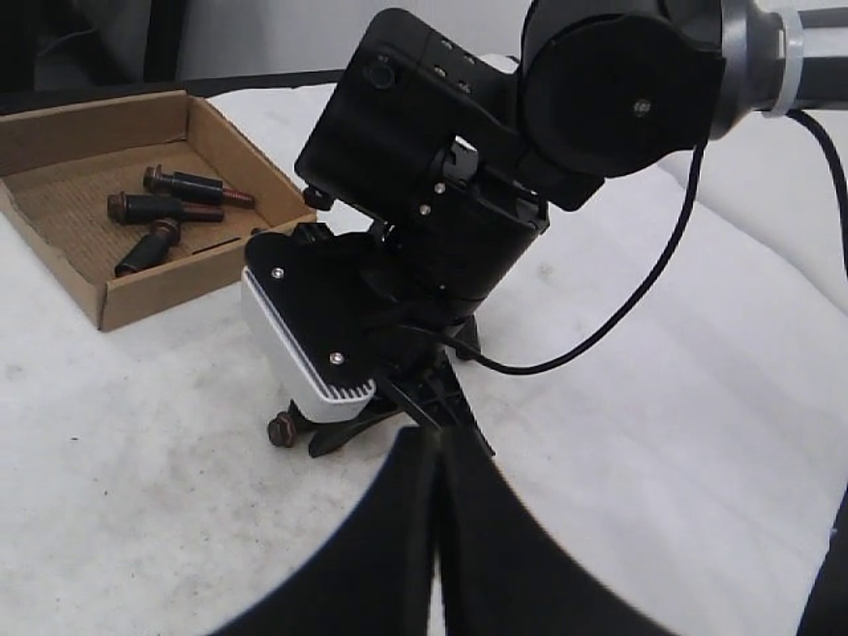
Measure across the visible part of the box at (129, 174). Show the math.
Real size ~ 16.0 cm
Endpoints: (74, 106), (220, 286)
Size in the image = sqrt((220 - 74)**2 + (286 - 106)**2) = 232 px
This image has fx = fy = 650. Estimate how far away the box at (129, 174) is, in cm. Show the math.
Distance from the camera = focal length * real size / size in the image = 650 * 16.0 / 232 = 44.8 cm
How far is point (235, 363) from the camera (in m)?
0.392
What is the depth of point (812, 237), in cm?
73.3
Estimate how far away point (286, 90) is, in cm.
63.5
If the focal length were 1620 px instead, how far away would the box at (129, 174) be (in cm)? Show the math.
Distance from the camera = focal length * real size / size in the image = 1620 * 16.0 / 232 = 111.7 cm
